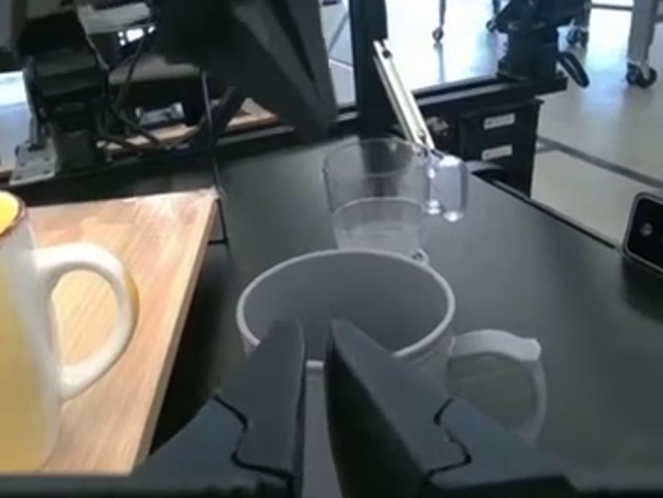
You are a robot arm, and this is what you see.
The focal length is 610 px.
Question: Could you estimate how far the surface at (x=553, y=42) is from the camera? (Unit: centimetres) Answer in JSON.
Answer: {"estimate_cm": 83}

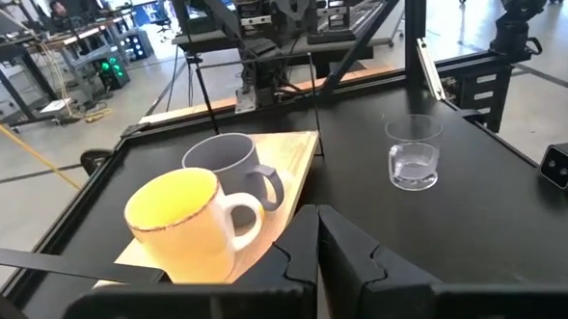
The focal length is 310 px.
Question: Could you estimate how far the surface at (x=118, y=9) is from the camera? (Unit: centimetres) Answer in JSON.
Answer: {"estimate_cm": 455}

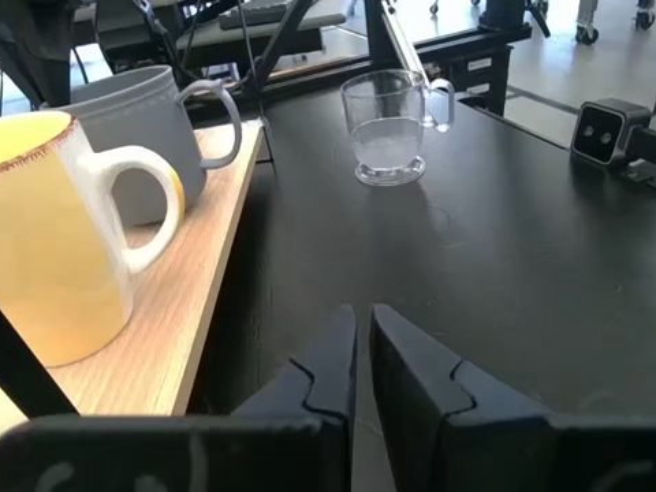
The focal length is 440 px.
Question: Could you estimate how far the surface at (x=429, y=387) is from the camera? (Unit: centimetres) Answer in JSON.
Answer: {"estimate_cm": 7}

